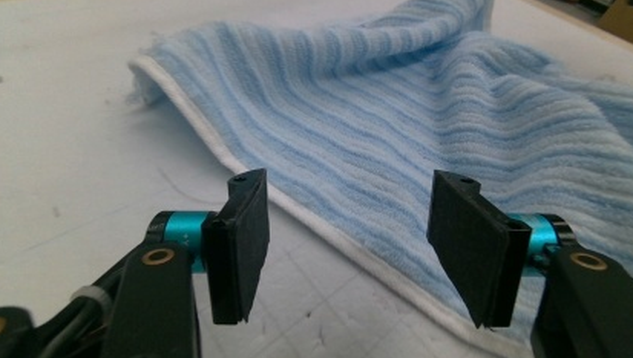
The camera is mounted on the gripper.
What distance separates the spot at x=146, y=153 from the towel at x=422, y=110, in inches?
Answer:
around 6 inches
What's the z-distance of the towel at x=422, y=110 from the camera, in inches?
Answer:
around 8 inches
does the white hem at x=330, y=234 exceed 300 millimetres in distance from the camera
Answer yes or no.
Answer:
no
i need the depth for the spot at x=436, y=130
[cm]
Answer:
around 20 centimetres
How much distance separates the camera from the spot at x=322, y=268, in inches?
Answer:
around 5 inches
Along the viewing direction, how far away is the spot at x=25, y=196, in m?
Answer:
around 0.14 metres
